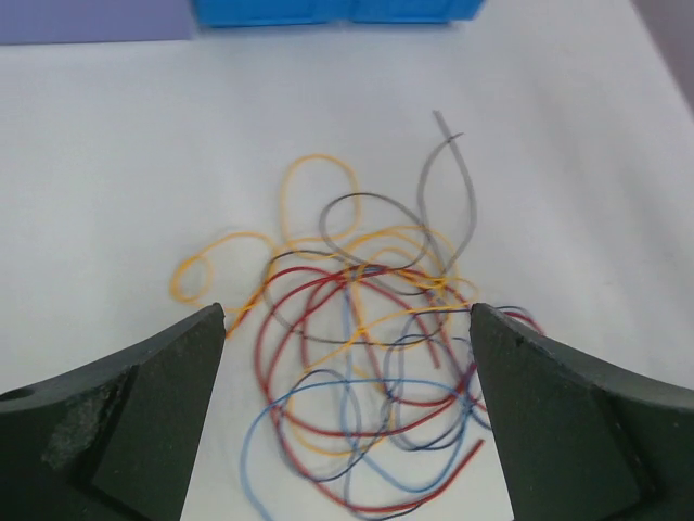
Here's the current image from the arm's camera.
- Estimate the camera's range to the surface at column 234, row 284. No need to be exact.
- roughly 14 inches
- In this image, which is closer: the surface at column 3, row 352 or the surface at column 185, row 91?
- the surface at column 3, row 352
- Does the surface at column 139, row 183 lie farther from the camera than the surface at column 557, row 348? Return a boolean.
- true
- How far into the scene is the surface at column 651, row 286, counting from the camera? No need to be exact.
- roughly 18 inches
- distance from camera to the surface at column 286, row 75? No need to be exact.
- roughly 17 inches
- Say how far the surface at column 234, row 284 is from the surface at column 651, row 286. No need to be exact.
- roughly 18 inches
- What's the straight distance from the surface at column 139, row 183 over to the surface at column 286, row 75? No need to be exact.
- roughly 7 inches
